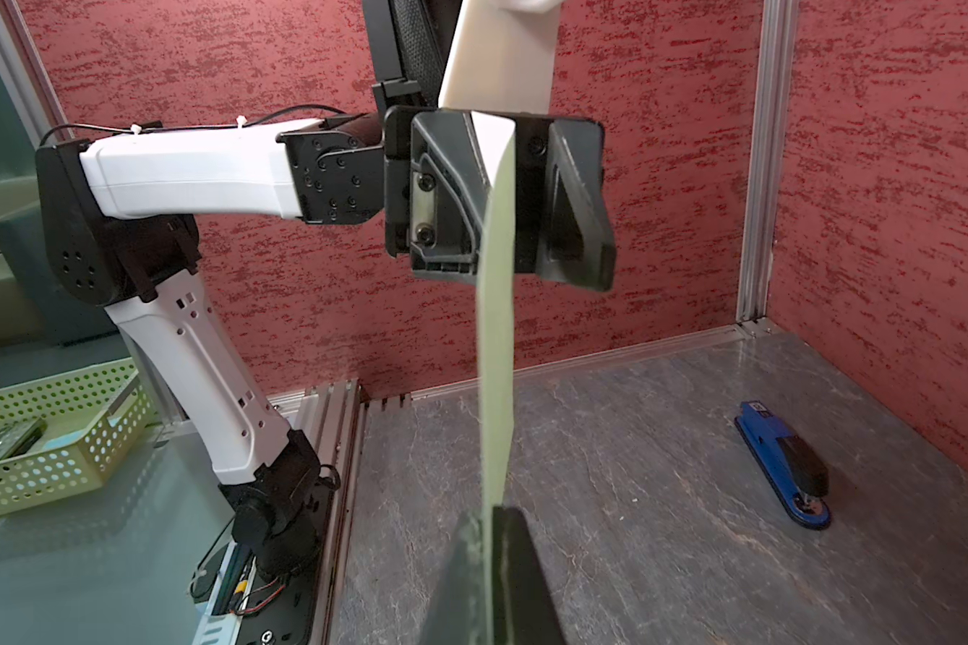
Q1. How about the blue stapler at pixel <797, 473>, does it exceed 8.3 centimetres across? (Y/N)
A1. N

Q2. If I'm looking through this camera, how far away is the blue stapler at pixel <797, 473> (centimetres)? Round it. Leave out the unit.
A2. 52

